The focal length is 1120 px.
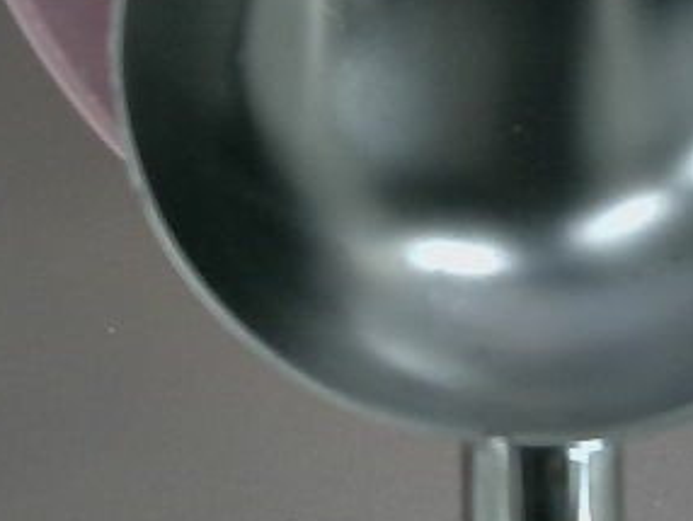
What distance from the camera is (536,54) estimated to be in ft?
0.473

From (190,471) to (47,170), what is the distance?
79 millimetres

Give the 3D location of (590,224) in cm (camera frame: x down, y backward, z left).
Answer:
(-0.5, -13.9, -3.1)

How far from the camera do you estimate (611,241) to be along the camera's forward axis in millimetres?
138

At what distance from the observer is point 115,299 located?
0.890ft

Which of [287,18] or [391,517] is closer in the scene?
[287,18]

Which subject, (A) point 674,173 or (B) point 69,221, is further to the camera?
(B) point 69,221

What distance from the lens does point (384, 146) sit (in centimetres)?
14.4

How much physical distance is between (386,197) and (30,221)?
0.488ft

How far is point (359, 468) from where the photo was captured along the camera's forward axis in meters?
0.277

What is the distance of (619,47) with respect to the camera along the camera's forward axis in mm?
143

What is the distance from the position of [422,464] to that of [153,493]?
6.5 centimetres

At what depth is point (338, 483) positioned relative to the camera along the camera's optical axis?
27.8 cm

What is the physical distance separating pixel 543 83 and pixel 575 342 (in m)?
0.034

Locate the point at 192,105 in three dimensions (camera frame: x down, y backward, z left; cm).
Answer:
(-2.0, -14.3, 1.9)

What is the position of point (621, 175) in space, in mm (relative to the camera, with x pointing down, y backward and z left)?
(-11, -139, -35)

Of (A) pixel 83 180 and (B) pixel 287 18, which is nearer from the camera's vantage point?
(B) pixel 287 18

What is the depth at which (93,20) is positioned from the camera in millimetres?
196

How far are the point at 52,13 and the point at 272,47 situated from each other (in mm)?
59

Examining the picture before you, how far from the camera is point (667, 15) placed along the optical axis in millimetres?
144

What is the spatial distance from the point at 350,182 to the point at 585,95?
0.032m
